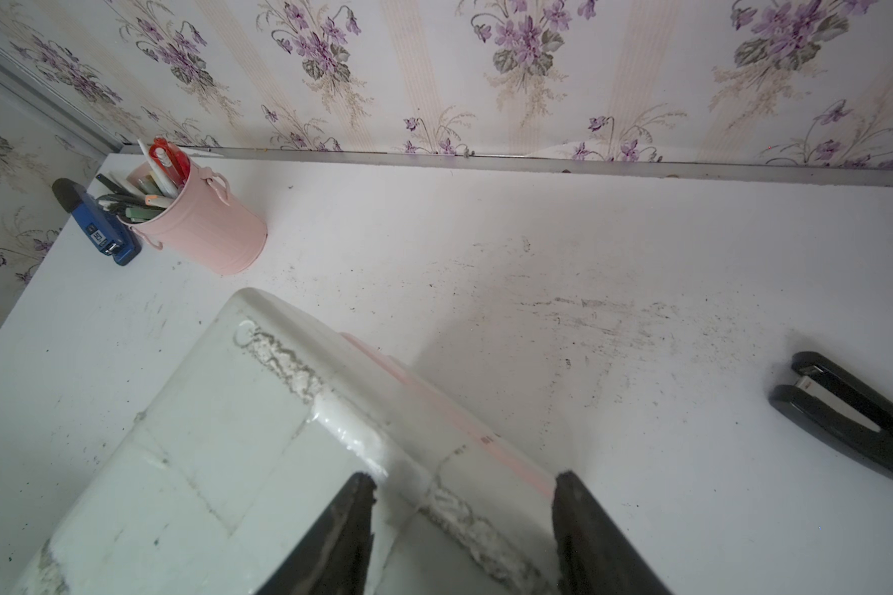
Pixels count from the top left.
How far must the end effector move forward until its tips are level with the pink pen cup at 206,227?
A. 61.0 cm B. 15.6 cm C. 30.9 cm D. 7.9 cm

C

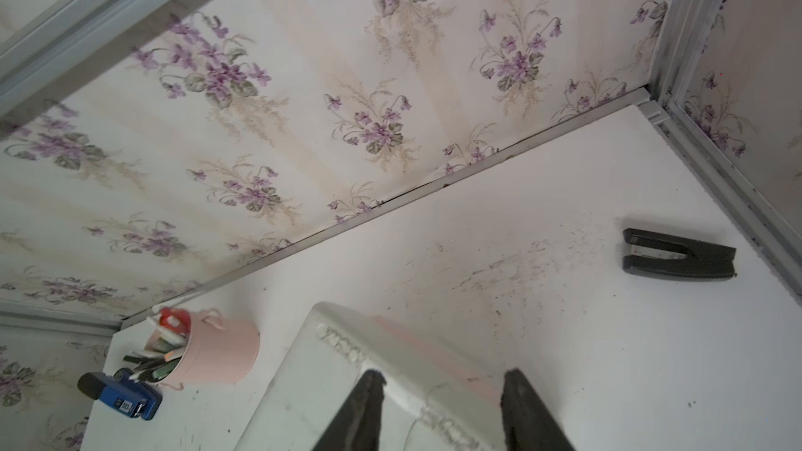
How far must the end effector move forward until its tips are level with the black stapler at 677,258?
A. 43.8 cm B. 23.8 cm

B

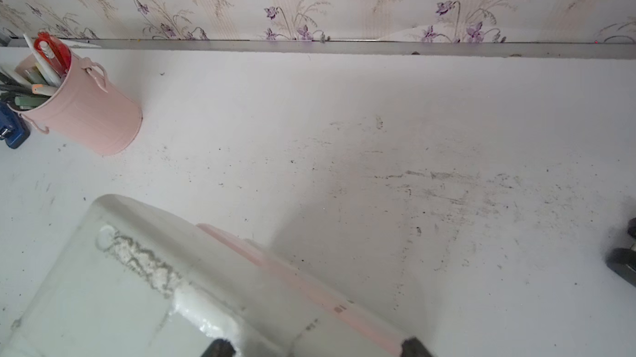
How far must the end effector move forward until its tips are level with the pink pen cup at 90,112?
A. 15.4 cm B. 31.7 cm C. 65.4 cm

B

